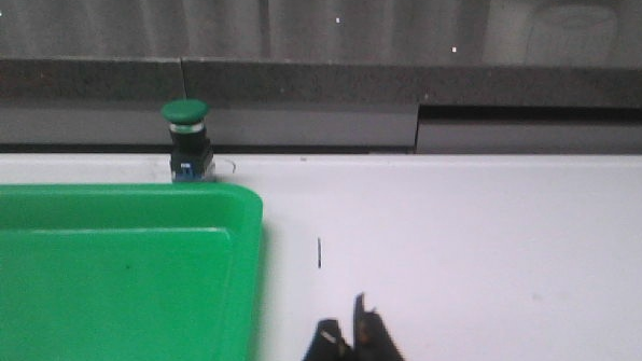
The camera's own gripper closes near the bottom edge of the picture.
the green button camera distance: 43.6 cm.
end effector lateral offset to the green button: Left: 13.7 cm.
